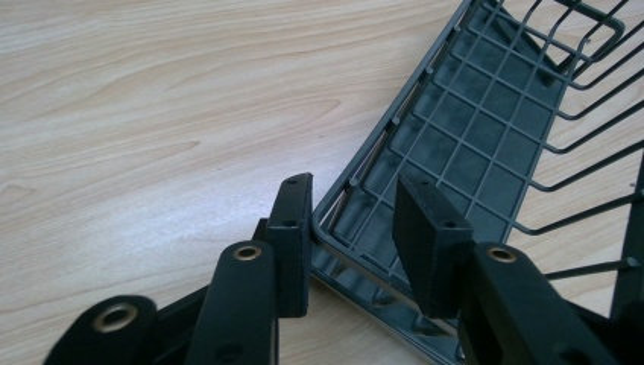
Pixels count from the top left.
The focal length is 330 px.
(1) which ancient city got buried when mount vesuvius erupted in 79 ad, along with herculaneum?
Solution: pompeii
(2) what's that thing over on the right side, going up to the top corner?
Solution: it's a dark wire rack or basket with a solid tray under it.
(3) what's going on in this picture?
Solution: a black two-fingered gripper is positioned around the edge of a dark wire rack sitting on a light wood-grain surface.
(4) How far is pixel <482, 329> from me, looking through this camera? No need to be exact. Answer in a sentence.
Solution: Pixel <482, 329> has a depth from the camera of 0.07 m.
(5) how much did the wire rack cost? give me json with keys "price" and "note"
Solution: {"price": null, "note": "can't tell the price from the photo"}
